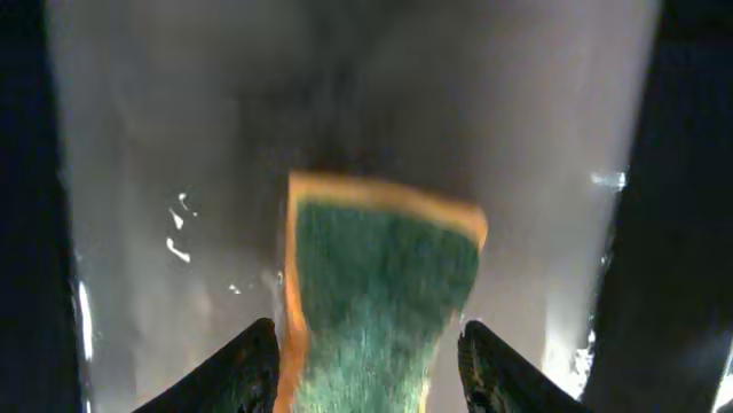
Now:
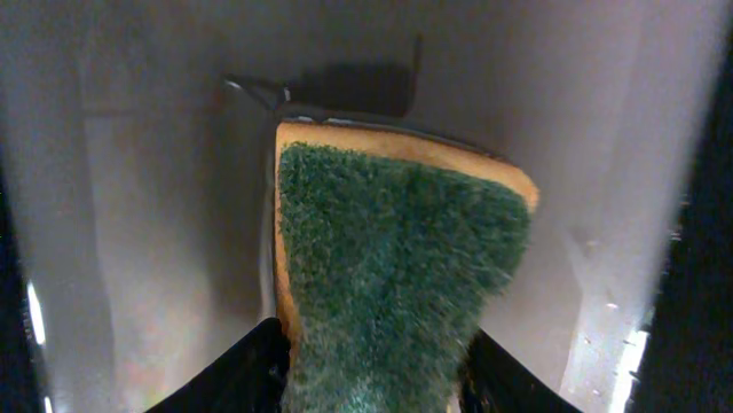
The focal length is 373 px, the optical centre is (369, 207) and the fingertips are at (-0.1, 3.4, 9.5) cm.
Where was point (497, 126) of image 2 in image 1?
[458, 171]
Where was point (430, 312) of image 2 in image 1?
[406, 325]
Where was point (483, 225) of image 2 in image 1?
[444, 258]
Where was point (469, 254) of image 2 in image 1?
[434, 280]
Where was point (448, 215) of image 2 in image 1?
[419, 251]
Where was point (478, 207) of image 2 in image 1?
[440, 244]
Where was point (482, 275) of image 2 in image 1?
[444, 296]
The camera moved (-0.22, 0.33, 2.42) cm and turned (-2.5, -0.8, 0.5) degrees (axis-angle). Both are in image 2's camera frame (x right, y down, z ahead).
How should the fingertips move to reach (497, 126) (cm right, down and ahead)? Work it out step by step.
Match in image 1: (458, 171)
Lens distortion: small
With the camera's turn undone = (458, 171) rotated by (2.5, 0.8, -0.5) degrees = (464, 154)
Disparity in x = 464 − 497 = -33 px
Pixels from centre = 464 − 369 = 95 px
Depth = (focal length × move right − pixels from centre × move ahead) / disparity = (373 × (-0.22) − 95 × 2.42) / (-33) = (-82.06 − 229.9) / (-33) = -311.96 / (-33) = 9.5 cm
Right of the camera = (x − centre x) × depth / focal length = (497 − 369) × 9.5 / 373 = 3.3 cm
Down from the camera = (y − centre y) × depth / focal length = (126 − 207) × 9.5 / 373 = -2.1 cm
From the fingertips = (right, down, depth) − fingertips = (3.3, -2.1, 9.5) − (-0.1, 3.4, 9.5) = (3.4, -5.5, 0.0) cm
Would closing now pinch that exact spot? no
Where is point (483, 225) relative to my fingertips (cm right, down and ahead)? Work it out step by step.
Match in image 1: (444, 258)
Lens distortion: small
With the camera's turn undone = (444, 258) rotated by (2.5, 0.8, -0.5) degrees = (449, 241)
Disparity in x = 449 − 483 = -34 px
Pixels from centre = 449 − 369 = 80 px
Depth = (focal length × move right − pixels from centre × move ahead) / disparity = (373 × (-0.22) − 80 × 2.42) / (-34) = (-82.06 − 193.6) / (-34) = -275.66 / (-34) = 8.1 cm
Right of the camera = (x − centre x) × depth / focal length = (483 − 369) × 8.1 / 373 = 2.5 cm
Down from the camera = (y − centre y) × depth / focal length = (225 − 207) × 8.1 / 373 = 0.4 cm
From the fingertips = (right, down, depth) − fingertips = (2.5, 0.4, 8.1) − (-0.1, 3.4, 9.5) = (2.6, -3.0, -1.4) cm
Would closing now pinch that exact spot? no
